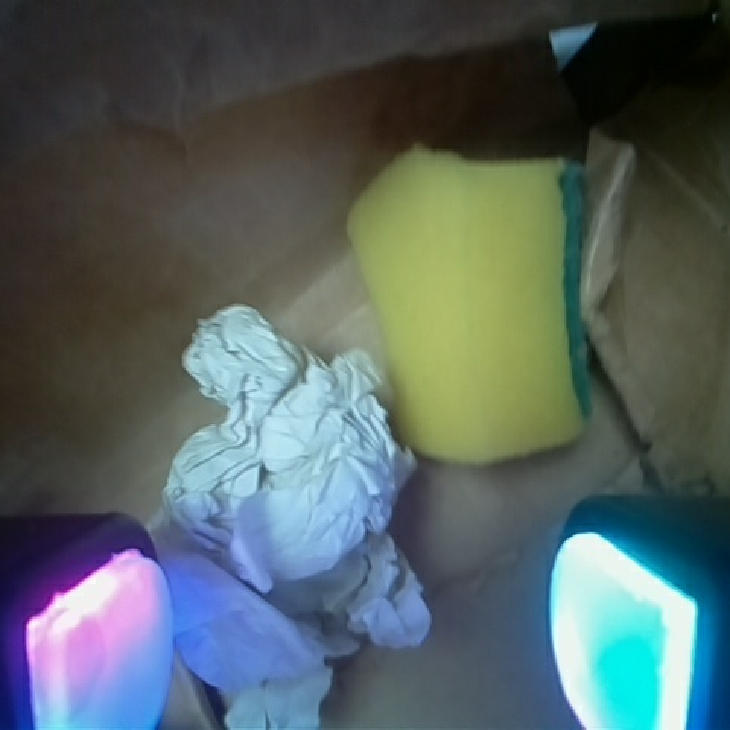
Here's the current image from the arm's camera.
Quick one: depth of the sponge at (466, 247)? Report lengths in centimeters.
7.9 cm
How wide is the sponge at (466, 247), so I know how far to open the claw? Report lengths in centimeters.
3.4 cm
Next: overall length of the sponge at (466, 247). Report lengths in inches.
2.0 in
